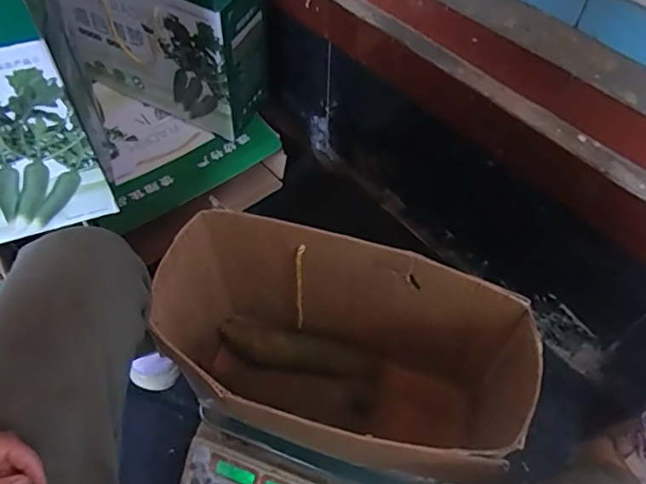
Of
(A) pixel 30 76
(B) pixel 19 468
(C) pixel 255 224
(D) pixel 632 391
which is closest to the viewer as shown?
(B) pixel 19 468

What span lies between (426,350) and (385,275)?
6.98 inches

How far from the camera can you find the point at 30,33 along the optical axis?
0.429 m

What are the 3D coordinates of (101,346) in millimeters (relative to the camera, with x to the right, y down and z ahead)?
(-178, 83, 419)

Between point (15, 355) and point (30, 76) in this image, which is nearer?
point (15, 355)

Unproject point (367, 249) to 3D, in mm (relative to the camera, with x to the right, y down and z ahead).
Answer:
(44, 7, 556)

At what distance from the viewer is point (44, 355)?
0.378 metres

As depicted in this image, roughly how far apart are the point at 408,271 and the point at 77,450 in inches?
13.57

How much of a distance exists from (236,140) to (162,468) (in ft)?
1.758

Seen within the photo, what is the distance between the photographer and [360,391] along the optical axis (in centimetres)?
65.0

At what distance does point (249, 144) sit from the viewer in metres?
0.940

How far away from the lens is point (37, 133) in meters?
0.518

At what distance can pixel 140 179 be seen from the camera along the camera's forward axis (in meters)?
0.864

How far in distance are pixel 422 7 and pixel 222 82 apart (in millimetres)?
329

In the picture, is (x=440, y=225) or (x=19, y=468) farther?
(x=440, y=225)

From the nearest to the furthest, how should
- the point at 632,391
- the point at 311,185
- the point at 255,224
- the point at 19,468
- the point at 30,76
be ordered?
the point at 19,468
the point at 30,76
the point at 255,224
the point at 632,391
the point at 311,185

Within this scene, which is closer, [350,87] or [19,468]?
[19,468]

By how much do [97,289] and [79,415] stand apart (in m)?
0.099

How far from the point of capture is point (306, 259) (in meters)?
0.612

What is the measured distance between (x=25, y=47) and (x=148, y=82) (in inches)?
18.90

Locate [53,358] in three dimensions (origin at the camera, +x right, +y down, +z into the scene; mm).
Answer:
(-199, 85, 381)

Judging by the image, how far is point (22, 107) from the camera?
486 millimetres

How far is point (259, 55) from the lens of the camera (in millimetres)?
868
